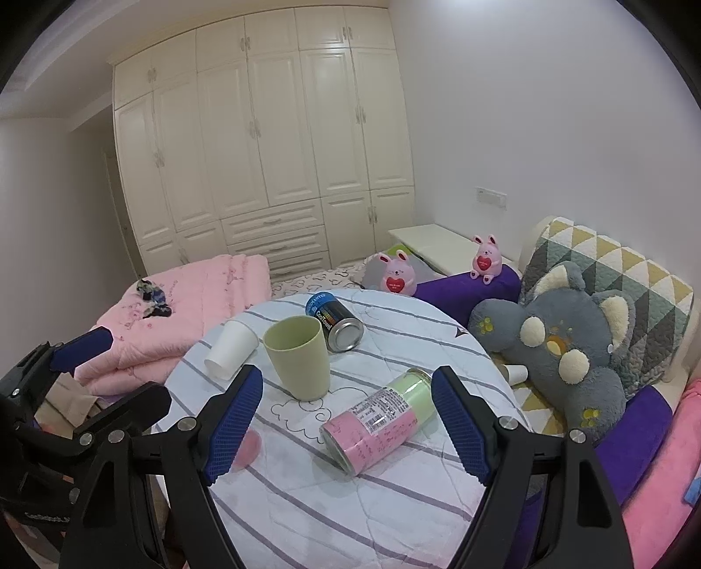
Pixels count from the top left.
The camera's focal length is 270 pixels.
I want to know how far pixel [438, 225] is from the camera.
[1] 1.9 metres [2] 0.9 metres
1
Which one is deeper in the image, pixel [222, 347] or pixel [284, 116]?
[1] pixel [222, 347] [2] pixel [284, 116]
2
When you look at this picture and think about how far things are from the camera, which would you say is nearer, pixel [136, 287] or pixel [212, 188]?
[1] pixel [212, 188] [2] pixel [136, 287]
2
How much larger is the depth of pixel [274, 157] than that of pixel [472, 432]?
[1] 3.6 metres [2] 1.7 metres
2
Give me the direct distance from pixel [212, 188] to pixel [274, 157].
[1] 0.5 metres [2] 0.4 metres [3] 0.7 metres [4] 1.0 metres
1
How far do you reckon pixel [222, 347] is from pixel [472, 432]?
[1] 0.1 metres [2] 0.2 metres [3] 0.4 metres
3
